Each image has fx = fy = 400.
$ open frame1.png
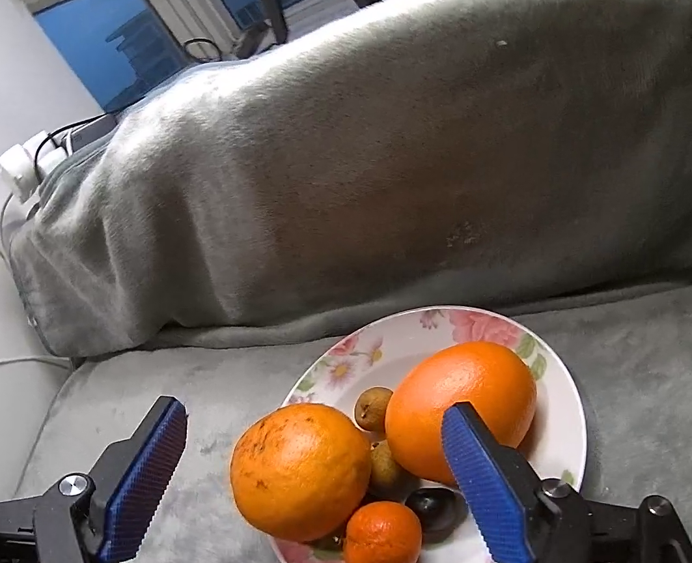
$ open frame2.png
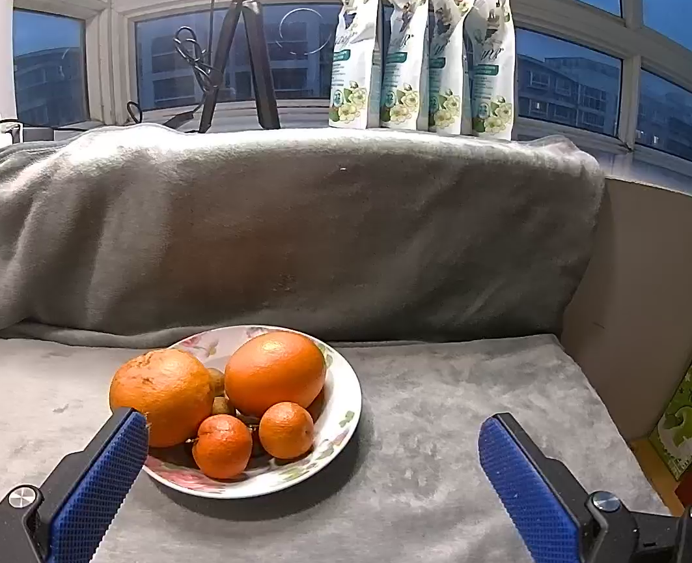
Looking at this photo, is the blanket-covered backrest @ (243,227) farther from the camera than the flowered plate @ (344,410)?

yes

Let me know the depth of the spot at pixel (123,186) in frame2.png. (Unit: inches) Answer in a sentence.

The depth of the spot at pixel (123,186) in frame2.png is 12.1 inches.

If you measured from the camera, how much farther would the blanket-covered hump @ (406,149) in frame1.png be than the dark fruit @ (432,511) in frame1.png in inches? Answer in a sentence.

With the dark fruit @ (432,511) in frame1.png set to zero depth, the blanket-covered hump @ (406,149) in frame1.png sits at 1.1 inches.

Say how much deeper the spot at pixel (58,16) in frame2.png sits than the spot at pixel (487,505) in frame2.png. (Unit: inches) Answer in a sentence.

Along the optical axis, the spot at pixel (58,16) in frame2.png is offset behind the spot at pixel (487,505) in frame2.png by 16.4 inches.

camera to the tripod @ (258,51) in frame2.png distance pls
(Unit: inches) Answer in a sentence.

The tripod @ (258,51) in frame2.png sits 14.1 inches from the camera.

